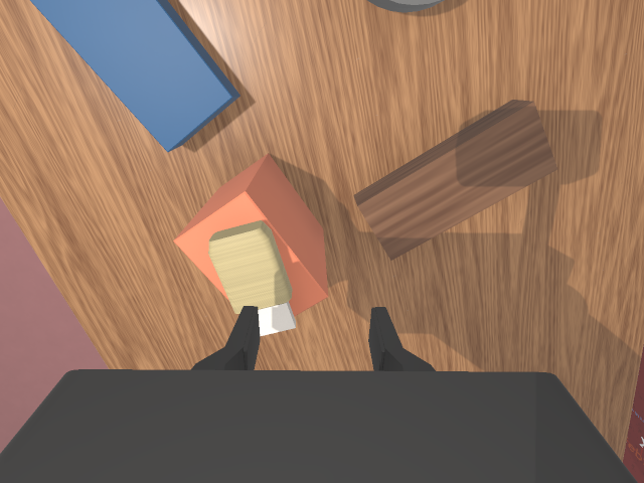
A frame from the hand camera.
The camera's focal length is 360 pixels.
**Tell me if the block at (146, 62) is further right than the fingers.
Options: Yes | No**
No

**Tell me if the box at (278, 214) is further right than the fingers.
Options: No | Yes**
No

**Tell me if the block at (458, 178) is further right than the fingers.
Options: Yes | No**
Yes

